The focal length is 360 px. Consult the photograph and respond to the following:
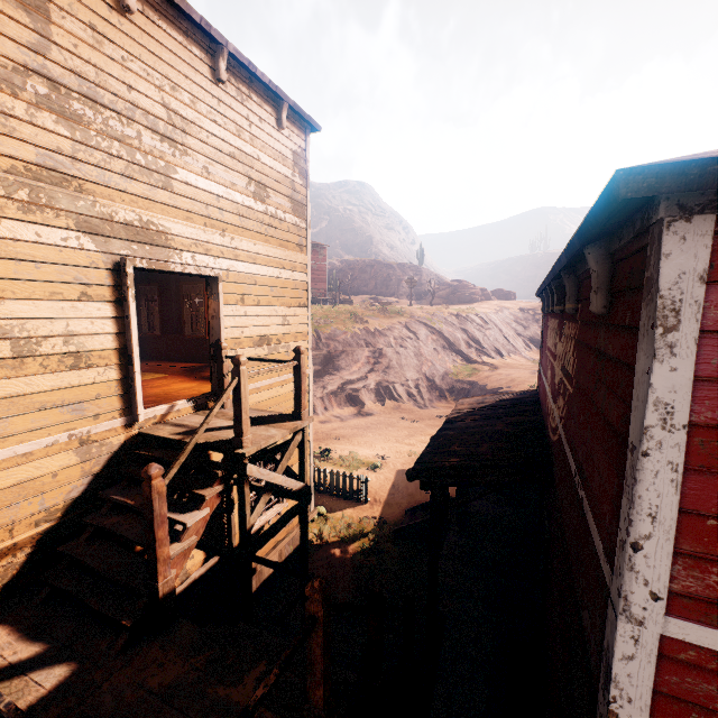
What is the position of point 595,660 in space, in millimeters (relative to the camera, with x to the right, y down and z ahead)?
(1546, 1971, 2350)

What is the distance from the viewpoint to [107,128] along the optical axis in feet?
15.4

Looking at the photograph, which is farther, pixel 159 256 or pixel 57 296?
pixel 159 256

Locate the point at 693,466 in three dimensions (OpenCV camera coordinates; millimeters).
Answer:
(1565, 501, 1678)

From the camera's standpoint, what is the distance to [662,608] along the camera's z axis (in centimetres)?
178

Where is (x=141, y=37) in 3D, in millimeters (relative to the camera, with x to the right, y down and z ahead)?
(-3045, -4508, 5035)

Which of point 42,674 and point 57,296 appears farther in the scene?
point 57,296

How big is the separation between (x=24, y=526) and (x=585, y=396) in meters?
6.23

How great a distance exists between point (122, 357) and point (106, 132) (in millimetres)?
2947

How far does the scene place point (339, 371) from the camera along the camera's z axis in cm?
2516

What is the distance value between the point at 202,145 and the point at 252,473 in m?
5.45

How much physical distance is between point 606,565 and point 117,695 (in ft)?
12.9

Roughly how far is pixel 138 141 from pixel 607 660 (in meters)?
7.23

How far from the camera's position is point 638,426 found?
1770mm

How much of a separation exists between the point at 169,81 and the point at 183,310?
675 centimetres

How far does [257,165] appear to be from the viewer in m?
7.30

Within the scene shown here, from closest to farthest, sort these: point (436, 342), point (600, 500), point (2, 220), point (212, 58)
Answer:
point (600, 500) → point (2, 220) → point (212, 58) → point (436, 342)

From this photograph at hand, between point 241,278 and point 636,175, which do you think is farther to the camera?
point 241,278

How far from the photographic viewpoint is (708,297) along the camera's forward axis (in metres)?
1.60

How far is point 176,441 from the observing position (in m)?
4.89

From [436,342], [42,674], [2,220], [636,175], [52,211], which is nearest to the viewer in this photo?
[636,175]

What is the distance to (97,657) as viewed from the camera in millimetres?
3328

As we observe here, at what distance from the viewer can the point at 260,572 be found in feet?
27.5
